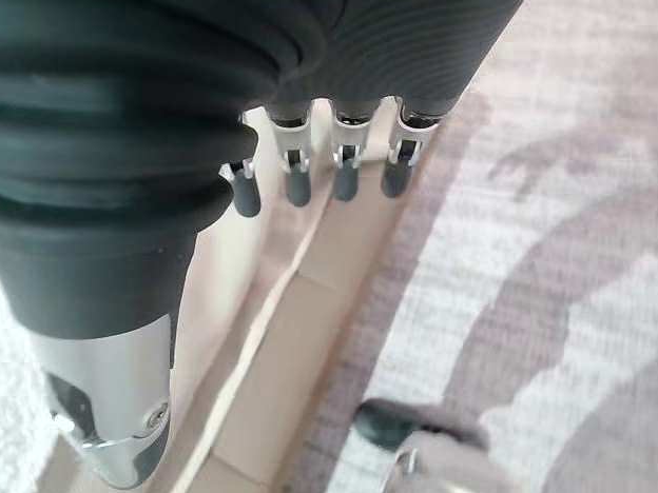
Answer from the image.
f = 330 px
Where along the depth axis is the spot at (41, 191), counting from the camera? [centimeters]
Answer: around 4.0 cm
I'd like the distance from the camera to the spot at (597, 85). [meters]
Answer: around 0.785 m
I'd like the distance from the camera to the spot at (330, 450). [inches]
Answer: around 22.8 in
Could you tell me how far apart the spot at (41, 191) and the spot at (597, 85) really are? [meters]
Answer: around 1.036 m
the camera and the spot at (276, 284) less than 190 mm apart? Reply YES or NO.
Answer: NO
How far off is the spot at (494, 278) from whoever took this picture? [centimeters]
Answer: around 65.2 cm
